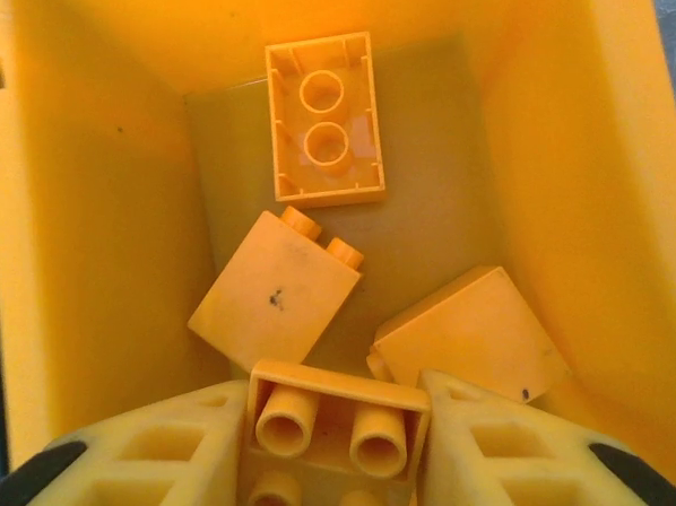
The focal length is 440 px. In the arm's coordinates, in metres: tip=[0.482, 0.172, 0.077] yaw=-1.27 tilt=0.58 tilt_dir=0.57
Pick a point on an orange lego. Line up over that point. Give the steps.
Orange lego: pixel (323, 115)
Spot straight below the gripper: (336, 397)
Offset right in the picture ≈ -0.010 m
Offset up in the picture ≈ 0.073 m
Picture right, in the arm's axes = (cos(yaw), sin(yaw)) = (cos(-1.27), sin(-1.27)) = (0.296, -0.955)
Picture up, in the arm's axes = (-sin(yaw), cos(yaw)) = (0.955, 0.296)
Move = offset right × picture right + offset up × picture up = -0.010 × (0.296, -0.955) + 0.073 × (0.955, 0.296) = (0.067, 0.031) m
Target = tip + move = (0.482, 0.172) + (0.067, 0.031) = (0.549, 0.203) m
Distance to move = √(0.067² + 0.031²) = 0.074 m
Lined up already (within 0.02 m)? 0.074 ≥ 0.02, so no
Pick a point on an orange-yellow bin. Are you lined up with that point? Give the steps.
Orange-yellow bin: pixel (97, 53)
Spot straight below the gripper: (336, 397)
Offset right in the picture ≈ -0.061 m
Offset up in the picture ≈ 0.082 m
Picture right, in the arm's axes = (cos(yaw), sin(yaw)) = (cos(-1.27), sin(-1.27)) = (0.296, -0.955)
Picture up, in the arm's axes = (-sin(yaw), cos(yaw)) = (0.955, 0.296)
Move = offset right × picture right + offset up × picture up = -0.061 × (0.296, -0.955) + 0.082 × (0.955, 0.296) = (0.060, 0.083) m
Target = tip + move = (0.482, 0.172) + (0.060, 0.083) = (0.542, 0.255) m
Distance to move = √(0.060² + 0.083²) = 0.102 m
Lined up (within 0.02 m)? 0.102 ≥ 0.02, so no
